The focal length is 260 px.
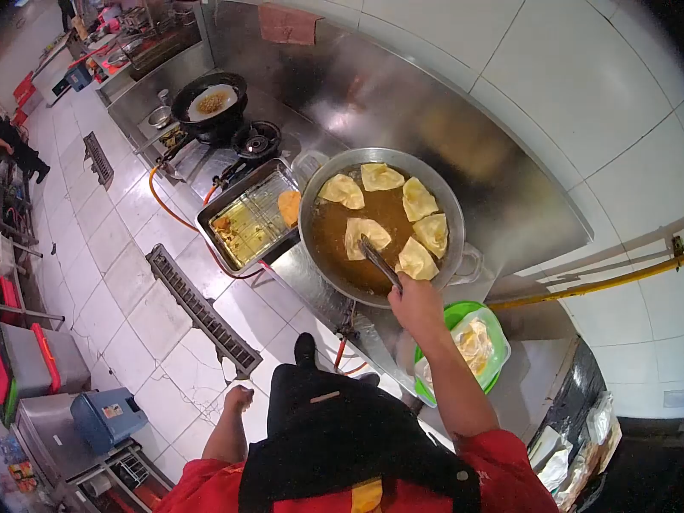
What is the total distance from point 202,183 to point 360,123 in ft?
2.33

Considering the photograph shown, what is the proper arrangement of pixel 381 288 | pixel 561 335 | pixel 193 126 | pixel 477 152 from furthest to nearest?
1. pixel 561 335
2. pixel 193 126
3. pixel 477 152
4. pixel 381 288

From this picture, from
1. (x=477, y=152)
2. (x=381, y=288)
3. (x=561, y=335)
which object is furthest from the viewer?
(x=561, y=335)

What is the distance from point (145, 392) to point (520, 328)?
246.3cm

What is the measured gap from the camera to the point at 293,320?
1444 mm

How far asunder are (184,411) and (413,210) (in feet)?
5.62

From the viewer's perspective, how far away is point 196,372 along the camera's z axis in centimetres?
130.7

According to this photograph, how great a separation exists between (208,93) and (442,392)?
4.275ft

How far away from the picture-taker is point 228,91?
88.0 centimetres

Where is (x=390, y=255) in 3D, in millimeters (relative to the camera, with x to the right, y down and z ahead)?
(129, -4, 695)

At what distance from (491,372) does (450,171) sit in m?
0.74

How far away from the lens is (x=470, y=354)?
588mm

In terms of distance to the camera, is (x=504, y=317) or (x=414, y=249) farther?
(x=504, y=317)

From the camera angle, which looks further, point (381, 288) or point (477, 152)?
point (477, 152)

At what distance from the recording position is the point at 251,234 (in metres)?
0.88

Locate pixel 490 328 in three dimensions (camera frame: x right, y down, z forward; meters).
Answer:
(0.402, 0.190, 0.607)

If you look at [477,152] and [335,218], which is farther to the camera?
[477,152]

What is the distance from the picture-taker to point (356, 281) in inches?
26.32

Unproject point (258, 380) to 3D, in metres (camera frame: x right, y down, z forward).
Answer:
(-0.471, 0.711, 1.332)

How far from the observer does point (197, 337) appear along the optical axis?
139.4 cm

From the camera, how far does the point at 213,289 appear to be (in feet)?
4.80

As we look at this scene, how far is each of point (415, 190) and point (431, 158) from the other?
1.035ft

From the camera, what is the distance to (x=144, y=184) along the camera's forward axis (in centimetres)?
163.6
